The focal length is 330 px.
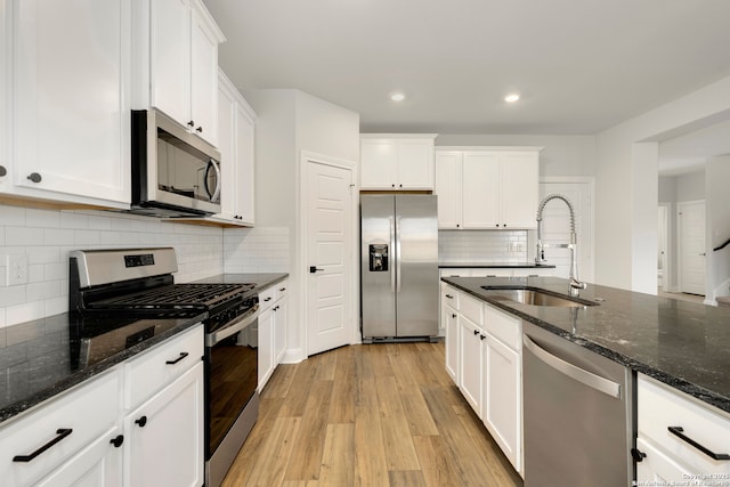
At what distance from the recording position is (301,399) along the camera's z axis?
2.57 metres

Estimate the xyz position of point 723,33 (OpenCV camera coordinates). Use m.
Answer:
(2.73, -1.60, 2.55)

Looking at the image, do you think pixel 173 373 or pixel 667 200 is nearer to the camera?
pixel 173 373

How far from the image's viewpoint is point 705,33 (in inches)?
101

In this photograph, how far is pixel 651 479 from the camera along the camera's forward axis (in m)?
0.85

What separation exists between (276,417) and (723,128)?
6666mm

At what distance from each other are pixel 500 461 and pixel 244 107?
325cm

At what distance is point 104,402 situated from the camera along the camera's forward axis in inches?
35.8

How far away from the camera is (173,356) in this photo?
4.05 ft

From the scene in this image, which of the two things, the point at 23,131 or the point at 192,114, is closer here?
the point at 23,131

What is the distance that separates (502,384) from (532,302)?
0.75 metres

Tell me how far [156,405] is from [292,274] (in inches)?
90.2

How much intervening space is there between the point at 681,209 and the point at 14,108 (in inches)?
434

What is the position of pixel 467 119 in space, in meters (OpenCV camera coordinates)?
(1.32, -1.60, 4.31)

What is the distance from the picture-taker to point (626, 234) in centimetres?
434

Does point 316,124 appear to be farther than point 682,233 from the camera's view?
No

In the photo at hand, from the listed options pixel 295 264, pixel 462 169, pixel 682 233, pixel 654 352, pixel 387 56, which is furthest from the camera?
pixel 682 233

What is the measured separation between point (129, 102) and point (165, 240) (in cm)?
115

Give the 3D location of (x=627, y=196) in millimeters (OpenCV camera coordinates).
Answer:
(3399, -605, 4328)

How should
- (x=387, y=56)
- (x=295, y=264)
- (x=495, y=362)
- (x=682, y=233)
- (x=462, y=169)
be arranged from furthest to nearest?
1. (x=682, y=233)
2. (x=462, y=169)
3. (x=295, y=264)
4. (x=387, y=56)
5. (x=495, y=362)

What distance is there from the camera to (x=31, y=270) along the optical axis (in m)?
1.33

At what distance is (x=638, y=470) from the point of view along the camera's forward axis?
0.89m

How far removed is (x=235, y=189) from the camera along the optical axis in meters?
2.81
